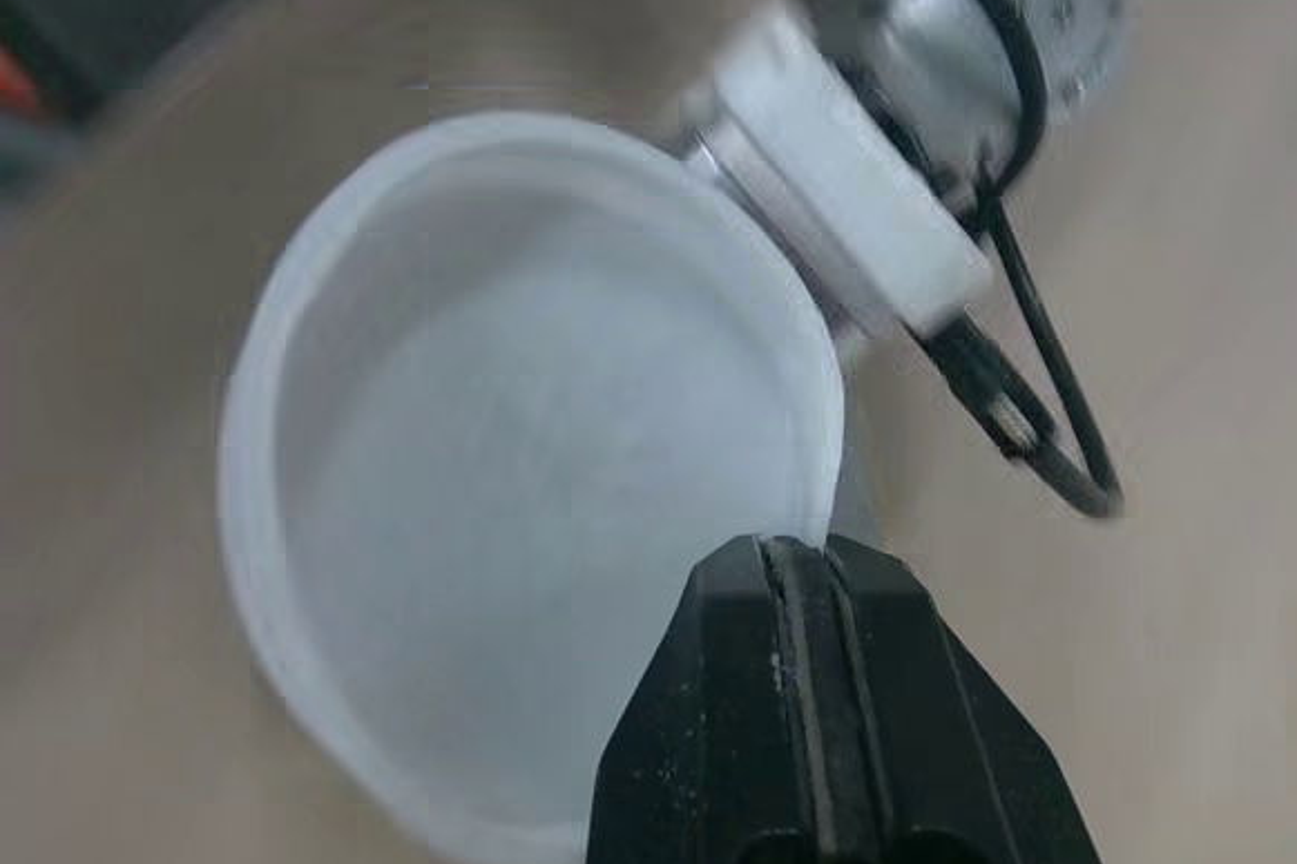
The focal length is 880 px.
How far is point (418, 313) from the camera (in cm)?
10.3
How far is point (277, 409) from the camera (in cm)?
9.1
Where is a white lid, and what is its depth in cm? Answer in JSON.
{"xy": [525, 472], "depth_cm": 10.5}
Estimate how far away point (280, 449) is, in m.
0.09
